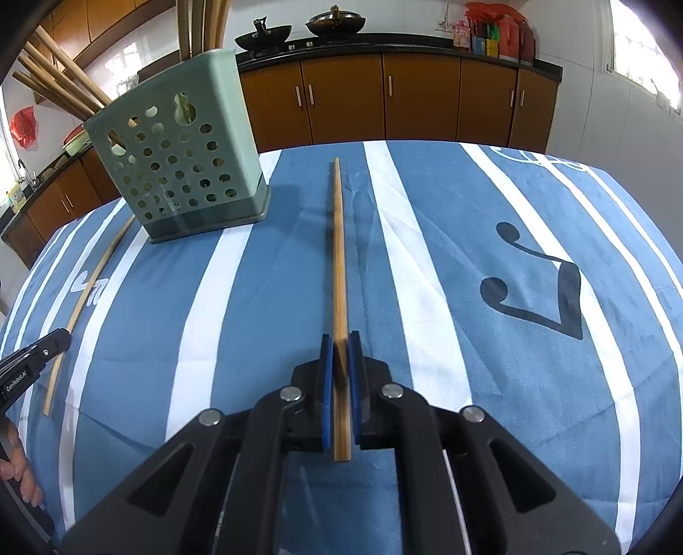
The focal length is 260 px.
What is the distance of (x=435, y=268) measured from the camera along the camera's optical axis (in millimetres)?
157

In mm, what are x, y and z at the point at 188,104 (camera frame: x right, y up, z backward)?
(-99, 112, -120)

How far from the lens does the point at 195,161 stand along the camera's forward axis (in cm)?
15.6

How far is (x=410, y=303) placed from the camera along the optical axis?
14.3cm

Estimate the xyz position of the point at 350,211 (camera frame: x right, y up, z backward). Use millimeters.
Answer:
(8, 53, -203)

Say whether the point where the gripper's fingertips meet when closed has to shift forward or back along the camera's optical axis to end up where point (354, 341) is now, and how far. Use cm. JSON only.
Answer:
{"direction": "back", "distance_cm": 2.0}

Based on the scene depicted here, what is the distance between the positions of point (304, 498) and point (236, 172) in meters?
0.202

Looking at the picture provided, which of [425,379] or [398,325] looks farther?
[398,325]

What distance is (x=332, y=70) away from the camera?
3.005ft

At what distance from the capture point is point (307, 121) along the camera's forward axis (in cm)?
110.7

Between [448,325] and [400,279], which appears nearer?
[448,325]

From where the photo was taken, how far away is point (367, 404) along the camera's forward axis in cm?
6.9

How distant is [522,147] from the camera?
3.961ft

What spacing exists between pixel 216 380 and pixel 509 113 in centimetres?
171.2

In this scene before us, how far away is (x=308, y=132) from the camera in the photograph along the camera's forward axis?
1.156 meters

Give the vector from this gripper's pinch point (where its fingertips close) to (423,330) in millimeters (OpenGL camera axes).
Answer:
(42, 9, -2)

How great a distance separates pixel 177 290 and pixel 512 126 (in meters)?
1.731

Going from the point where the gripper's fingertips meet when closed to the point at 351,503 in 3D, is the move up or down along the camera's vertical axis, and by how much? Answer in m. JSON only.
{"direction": "down", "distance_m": 0.058}

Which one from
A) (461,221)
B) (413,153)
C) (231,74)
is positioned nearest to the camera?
(231,74)

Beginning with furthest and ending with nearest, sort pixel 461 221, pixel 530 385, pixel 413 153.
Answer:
pixel 413 153
pixel 461 221
pixel 530 385

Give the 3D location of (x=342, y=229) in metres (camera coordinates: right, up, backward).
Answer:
(0.001, 0.034, -0.183)

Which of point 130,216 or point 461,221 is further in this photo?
point 130,216

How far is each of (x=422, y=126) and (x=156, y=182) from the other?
1356 millimetres

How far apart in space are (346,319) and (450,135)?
4.776ft

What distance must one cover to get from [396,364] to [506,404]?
0.061 meters

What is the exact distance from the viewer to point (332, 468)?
91 millimetres

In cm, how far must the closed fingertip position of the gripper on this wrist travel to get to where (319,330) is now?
1.7
